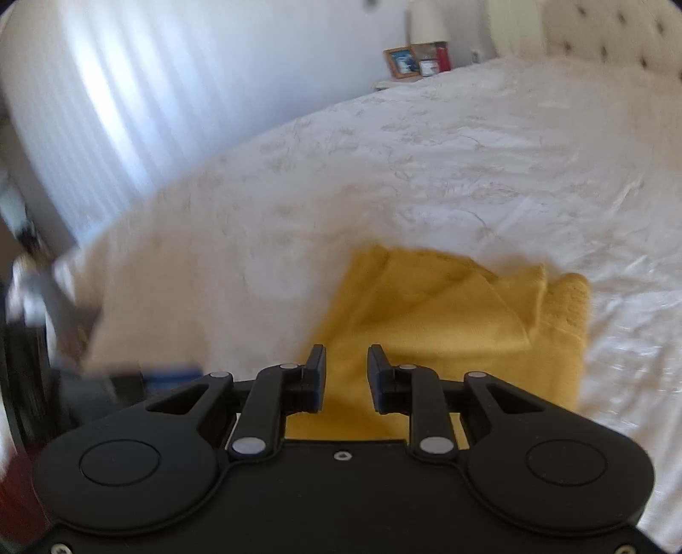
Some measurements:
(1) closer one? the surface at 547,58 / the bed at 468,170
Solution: It's the bed at 468,170.
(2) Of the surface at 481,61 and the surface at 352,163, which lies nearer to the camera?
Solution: The surface at 352,163, by the look of it.
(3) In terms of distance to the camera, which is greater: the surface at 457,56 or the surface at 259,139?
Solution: The surface at 457,56 is deeper.
